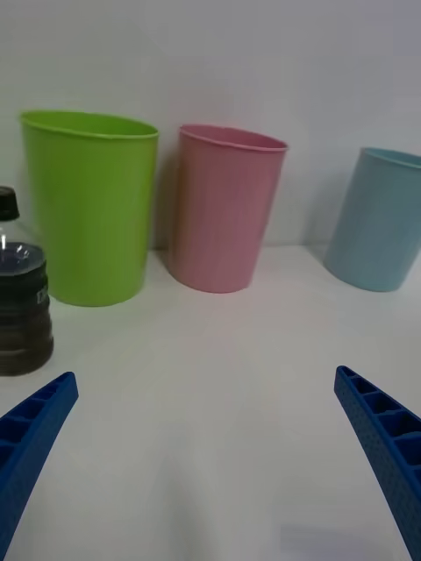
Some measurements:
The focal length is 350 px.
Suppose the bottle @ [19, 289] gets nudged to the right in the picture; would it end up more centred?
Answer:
yes
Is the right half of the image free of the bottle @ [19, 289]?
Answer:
yes
